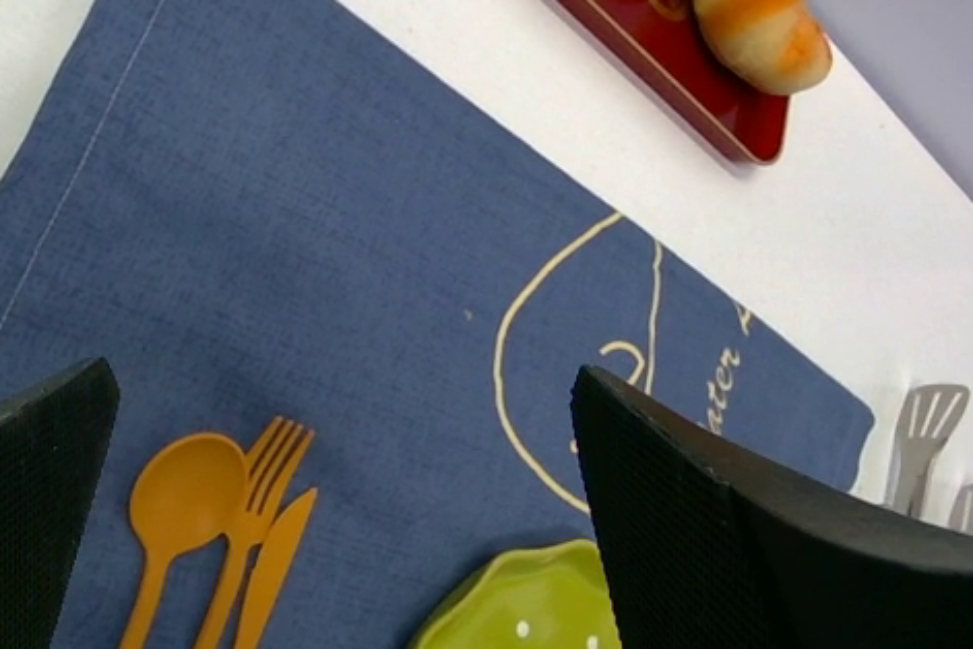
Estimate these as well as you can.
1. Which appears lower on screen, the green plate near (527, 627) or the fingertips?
the green plate near (527, 627)
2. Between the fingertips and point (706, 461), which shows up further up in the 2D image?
the fingertips
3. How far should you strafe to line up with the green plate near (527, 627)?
0.076 m to the right
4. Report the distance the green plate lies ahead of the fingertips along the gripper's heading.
0.030 m
